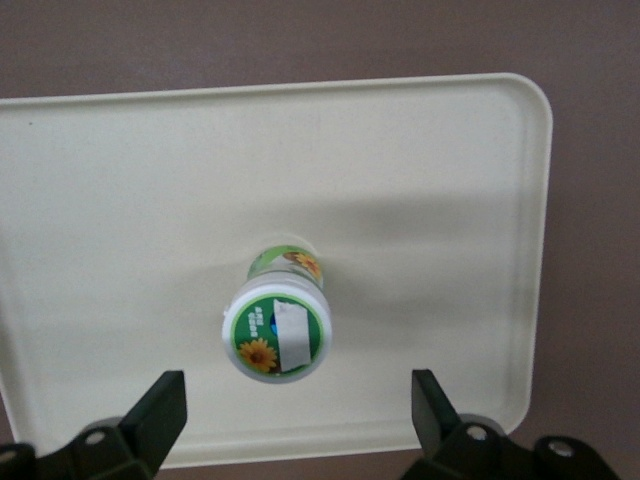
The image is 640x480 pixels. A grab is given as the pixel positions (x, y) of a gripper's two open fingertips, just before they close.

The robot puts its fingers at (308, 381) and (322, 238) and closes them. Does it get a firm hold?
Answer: Yes

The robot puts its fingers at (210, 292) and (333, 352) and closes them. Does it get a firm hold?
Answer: Yes

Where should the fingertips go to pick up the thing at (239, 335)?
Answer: [[213, 301], [345, 319]]

